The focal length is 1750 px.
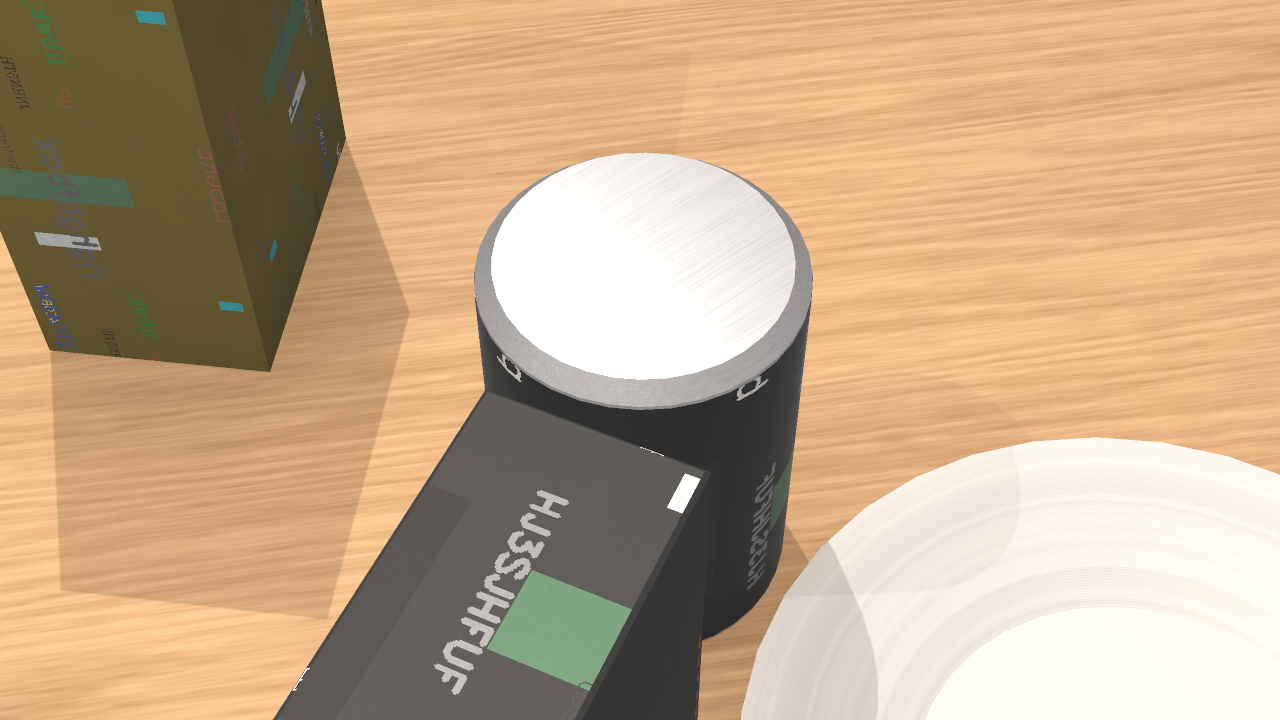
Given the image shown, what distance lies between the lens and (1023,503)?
0.454 metres

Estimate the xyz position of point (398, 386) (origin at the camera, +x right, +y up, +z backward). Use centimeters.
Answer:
(-6.9, -0.8, -49.7)

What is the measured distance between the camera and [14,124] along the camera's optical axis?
17.02 inches

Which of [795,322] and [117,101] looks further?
[117,101]

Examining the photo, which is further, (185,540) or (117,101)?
(185,540)

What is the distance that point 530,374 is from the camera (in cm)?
36.5

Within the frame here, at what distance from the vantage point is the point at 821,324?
1.679ft

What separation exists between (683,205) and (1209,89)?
0.262 meters

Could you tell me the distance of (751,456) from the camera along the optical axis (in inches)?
15.28

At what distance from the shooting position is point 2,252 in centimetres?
52.9

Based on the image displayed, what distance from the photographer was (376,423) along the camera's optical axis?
1.604ft

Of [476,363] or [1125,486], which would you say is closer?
[1125,486]

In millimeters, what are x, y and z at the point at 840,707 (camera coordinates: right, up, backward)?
(48, -83, -421)

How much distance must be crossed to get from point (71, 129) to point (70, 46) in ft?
0.093

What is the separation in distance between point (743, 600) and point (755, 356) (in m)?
0.095

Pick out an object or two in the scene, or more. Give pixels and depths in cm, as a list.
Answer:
- can [661, 334]: 36.6 cm

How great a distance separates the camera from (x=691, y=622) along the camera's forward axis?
273 mm

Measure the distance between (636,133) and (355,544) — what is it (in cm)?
17.3
